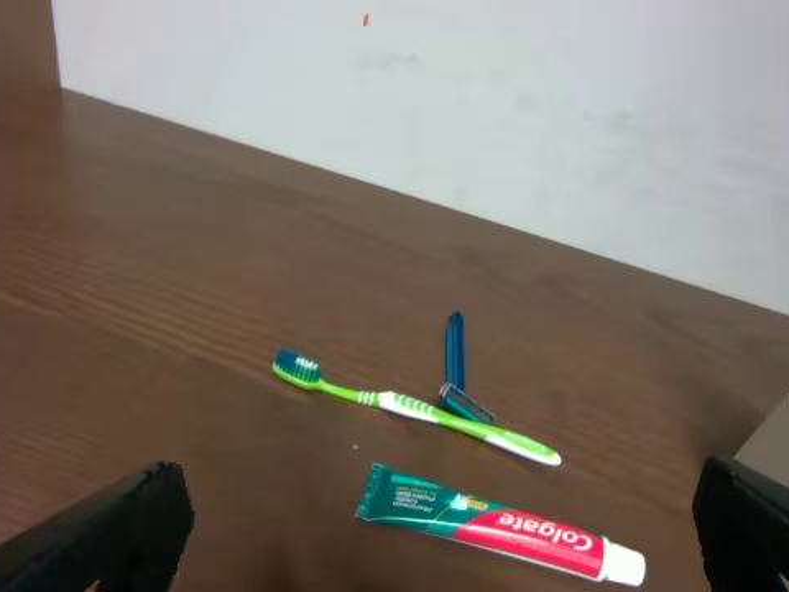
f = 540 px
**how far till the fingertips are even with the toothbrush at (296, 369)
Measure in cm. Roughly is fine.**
I'd say 20 cm.

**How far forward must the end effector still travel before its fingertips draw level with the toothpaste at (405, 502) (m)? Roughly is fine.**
Close to 0.12 m.

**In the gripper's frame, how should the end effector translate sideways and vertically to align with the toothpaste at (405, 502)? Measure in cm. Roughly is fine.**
The sideways and vertical offset from the gripper's axis to the toothpaste at (405, 502) is 1 cm to the left and 14 cm down.

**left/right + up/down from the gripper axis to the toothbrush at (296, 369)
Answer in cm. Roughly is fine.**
To line the gripper up with the toothbrush at (296, 369) in its own frame, it should move 8 cm to the left and 11 cm down.

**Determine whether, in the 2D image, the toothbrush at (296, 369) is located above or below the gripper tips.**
In the 2D image, the toothbrush at (296, 369) is above the gripper tips.

